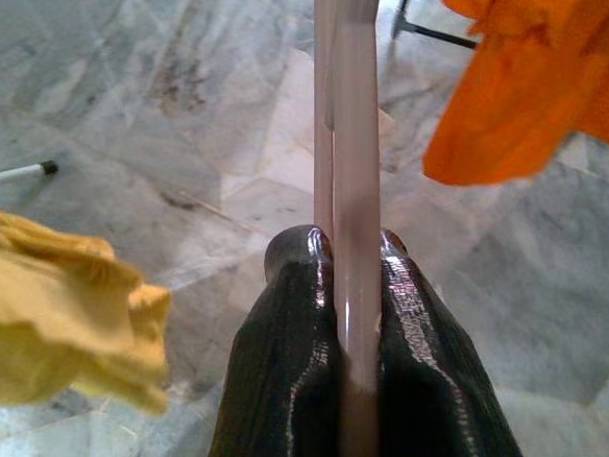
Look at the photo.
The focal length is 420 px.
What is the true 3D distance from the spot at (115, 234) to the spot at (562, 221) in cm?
90.7

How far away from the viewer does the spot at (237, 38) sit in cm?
107.2

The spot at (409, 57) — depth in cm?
106.0

